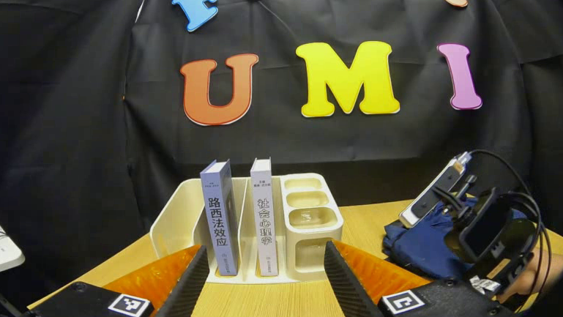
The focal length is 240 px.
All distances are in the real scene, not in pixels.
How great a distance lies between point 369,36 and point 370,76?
17.8 centimetres

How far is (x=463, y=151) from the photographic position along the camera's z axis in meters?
0.685

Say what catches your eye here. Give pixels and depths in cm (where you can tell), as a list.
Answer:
- blue schoolbag (419, 249): 39.0 cm
- cream bookshelf (310, 226)

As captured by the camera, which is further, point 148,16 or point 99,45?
point 148,16

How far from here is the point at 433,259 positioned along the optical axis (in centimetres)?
35.1

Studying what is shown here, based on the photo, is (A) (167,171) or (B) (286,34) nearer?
(B) (286,34)

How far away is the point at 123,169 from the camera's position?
2.570 ft

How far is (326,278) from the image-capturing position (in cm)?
37.9

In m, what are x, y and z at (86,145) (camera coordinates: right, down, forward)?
(-0.721, -0.046, 0.633)

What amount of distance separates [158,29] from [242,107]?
1.932 feet

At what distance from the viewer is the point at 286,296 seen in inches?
13.36

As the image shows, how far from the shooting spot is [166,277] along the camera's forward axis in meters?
0.095

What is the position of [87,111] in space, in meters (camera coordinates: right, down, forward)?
(-0.727, -0.193, 0.629)

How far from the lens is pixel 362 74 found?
714mm

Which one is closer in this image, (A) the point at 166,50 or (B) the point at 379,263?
(B) the point at 379,263

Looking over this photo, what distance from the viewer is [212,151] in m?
0.797

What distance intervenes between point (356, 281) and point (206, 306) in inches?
13.41

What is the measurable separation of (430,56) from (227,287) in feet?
3.297
